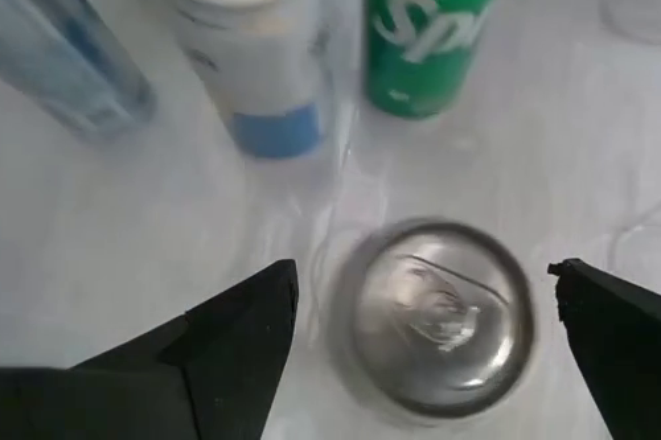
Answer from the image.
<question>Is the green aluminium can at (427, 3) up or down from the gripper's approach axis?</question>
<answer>up</answer>
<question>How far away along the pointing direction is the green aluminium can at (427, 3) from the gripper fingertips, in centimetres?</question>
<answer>10cm</answer>
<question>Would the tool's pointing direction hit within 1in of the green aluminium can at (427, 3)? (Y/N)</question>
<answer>N</answer>
